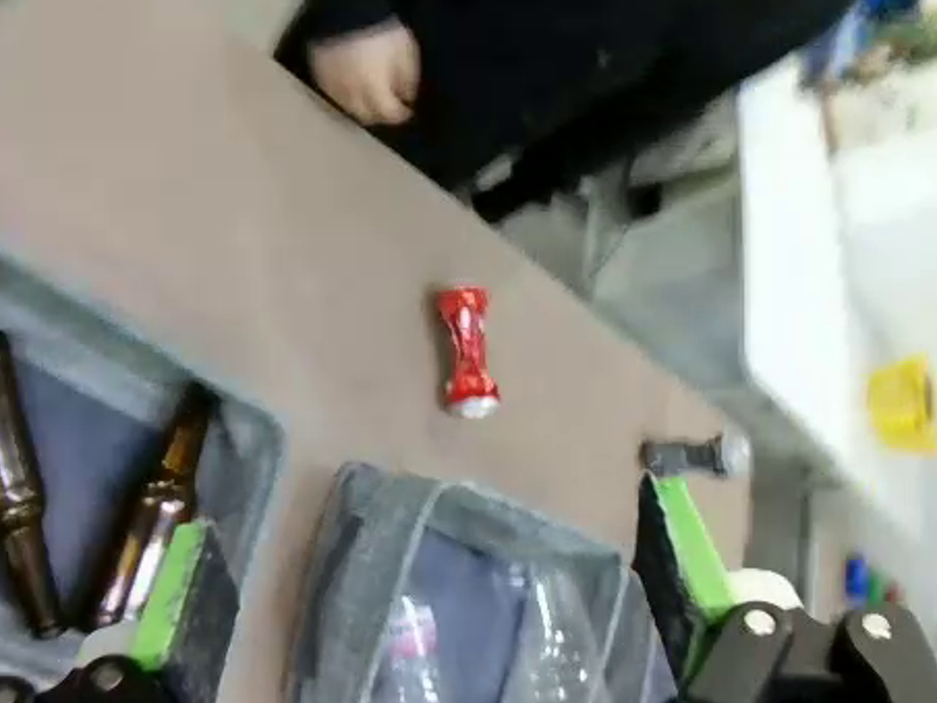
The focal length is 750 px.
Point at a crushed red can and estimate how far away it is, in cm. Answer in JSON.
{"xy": [469, 388], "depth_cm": 69.3}
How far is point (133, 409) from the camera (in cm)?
51.1
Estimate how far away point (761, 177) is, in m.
1.473
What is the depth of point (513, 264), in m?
0.831
